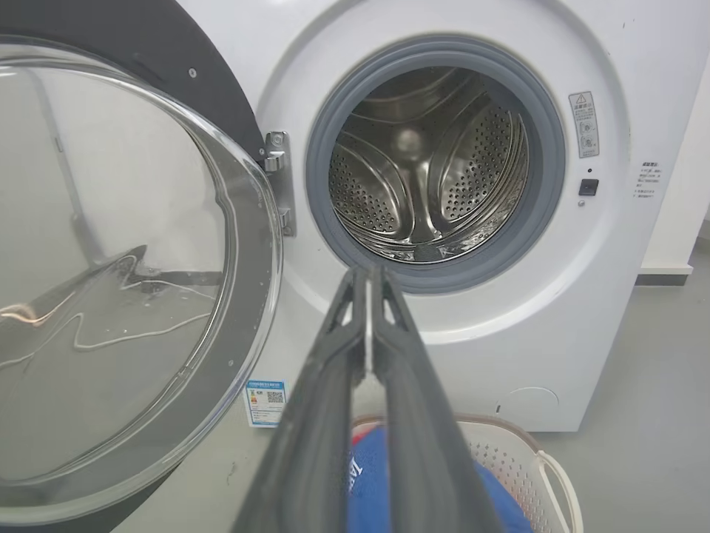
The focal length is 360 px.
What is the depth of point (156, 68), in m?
0.28
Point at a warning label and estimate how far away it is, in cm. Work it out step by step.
Pixel: (581, 98)
Edges: (579, 92), (591, 156)
Apparent size = √((591 - 579)² + (156 - 92)²) = 65 px
Real size ≈ 8.1 cm
Depth = focal length × real size / apparent size = 360 × 8.1 / 65 = 44.9 cm
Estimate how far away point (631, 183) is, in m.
0.46
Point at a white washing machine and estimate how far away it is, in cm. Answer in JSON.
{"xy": [447, 189], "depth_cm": 89.0}
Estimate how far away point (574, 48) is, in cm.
40.8
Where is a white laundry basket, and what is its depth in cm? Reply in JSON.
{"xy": [509, 454], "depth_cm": 53.2}
